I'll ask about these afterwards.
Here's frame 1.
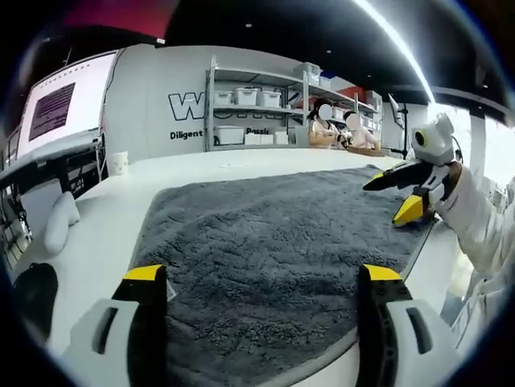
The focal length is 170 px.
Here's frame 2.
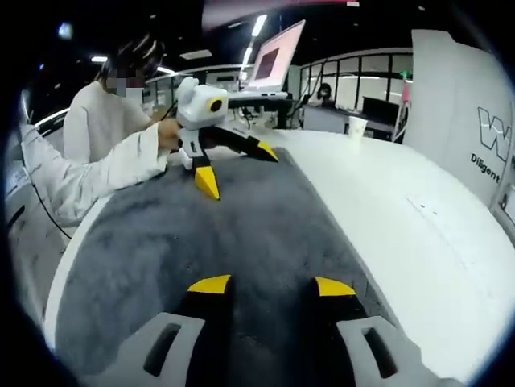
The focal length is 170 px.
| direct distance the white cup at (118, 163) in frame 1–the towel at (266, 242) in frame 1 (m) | 0.66 |
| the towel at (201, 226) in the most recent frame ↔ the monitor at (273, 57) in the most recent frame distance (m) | 0.55 |
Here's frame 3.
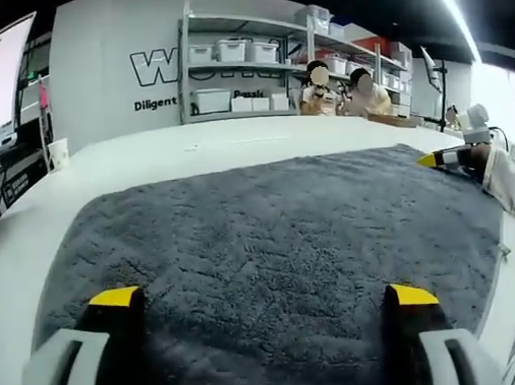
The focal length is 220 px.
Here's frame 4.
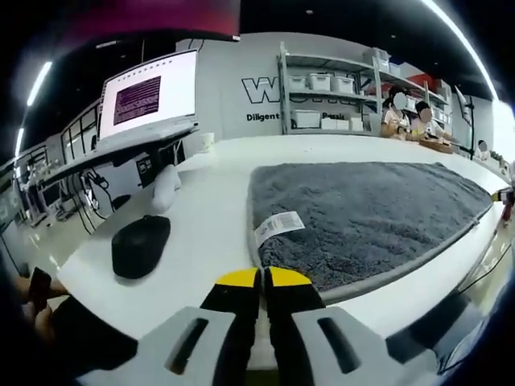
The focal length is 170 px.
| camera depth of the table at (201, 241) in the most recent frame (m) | 0.17 |
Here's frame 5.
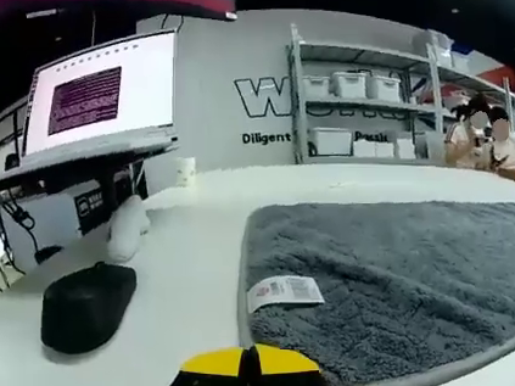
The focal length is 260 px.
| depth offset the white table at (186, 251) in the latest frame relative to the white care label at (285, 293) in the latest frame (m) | 0.10 |
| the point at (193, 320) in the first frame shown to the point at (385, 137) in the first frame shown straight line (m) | 6.34 |
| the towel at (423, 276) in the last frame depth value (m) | 0.17 |
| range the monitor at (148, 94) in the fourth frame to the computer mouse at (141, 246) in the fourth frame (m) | 0.43 |
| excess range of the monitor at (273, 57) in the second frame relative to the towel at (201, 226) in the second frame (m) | 0.24 |
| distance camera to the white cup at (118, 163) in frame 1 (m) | 0.47 |
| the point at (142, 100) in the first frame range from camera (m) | 1.87 |
